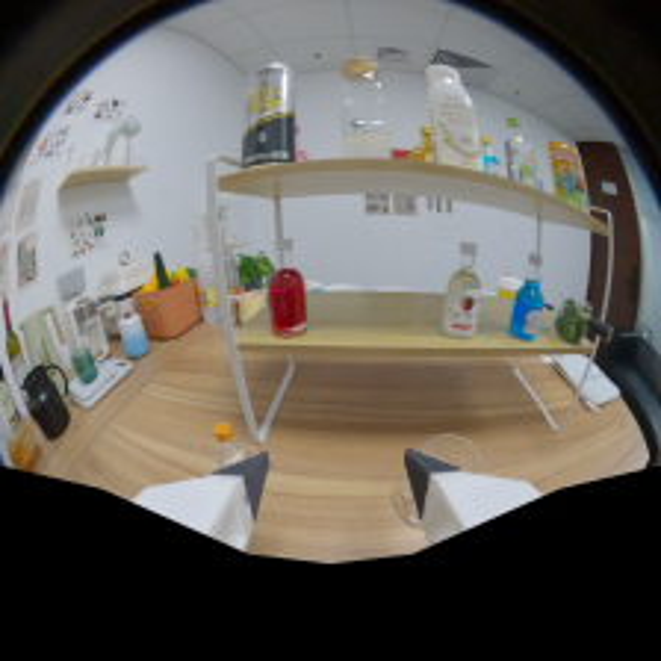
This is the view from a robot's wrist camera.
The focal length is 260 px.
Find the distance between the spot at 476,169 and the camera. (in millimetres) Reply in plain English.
Relative to the camera, the spot at 476,169 sits at a depth of 170 mm.
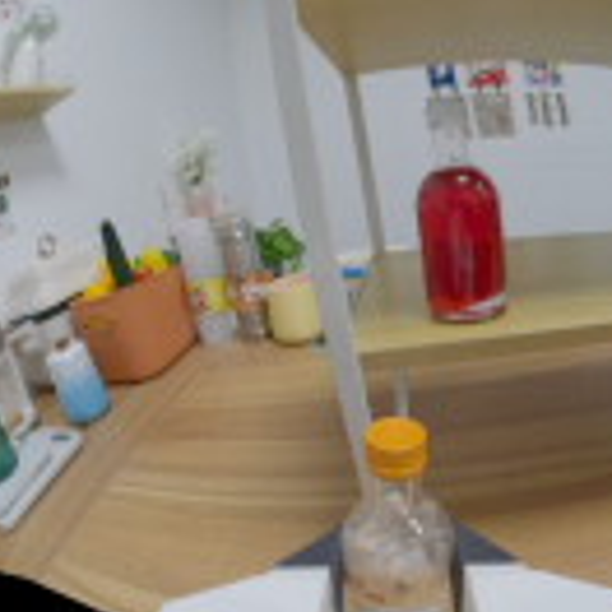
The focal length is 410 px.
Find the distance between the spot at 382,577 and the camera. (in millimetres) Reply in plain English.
Relative to the camera, the spot at 382,577 sits at a depth of 100 mm.
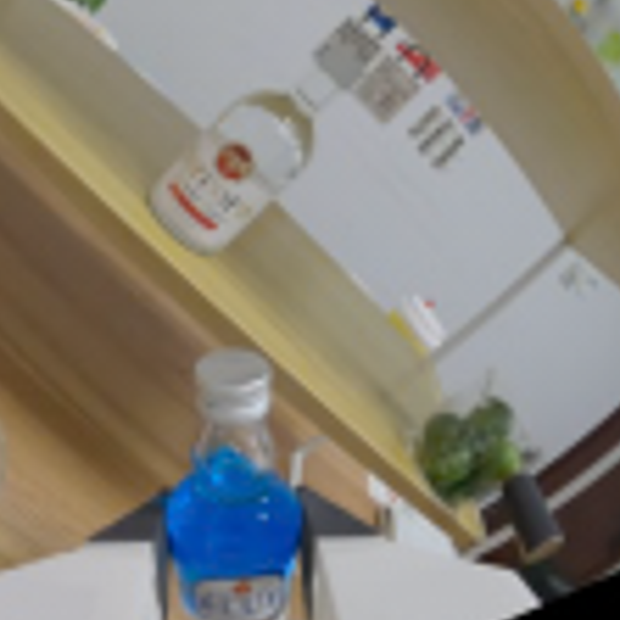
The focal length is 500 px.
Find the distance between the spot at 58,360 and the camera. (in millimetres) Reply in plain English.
Relative to the camera, the spot at 58,360 sits at a depth of 302 mm.
